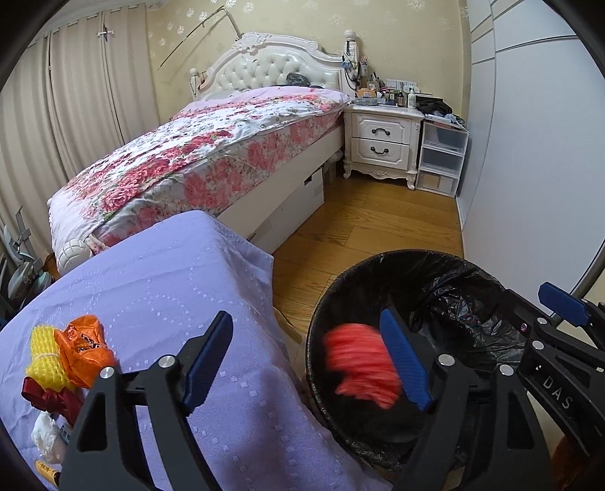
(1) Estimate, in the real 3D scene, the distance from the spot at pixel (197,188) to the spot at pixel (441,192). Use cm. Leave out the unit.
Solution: 156
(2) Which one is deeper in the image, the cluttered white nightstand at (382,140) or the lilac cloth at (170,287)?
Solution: cluttered white nightstand
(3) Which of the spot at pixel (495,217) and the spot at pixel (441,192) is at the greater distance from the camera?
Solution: spot at pixel (441,192)
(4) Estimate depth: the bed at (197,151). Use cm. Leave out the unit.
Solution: 57
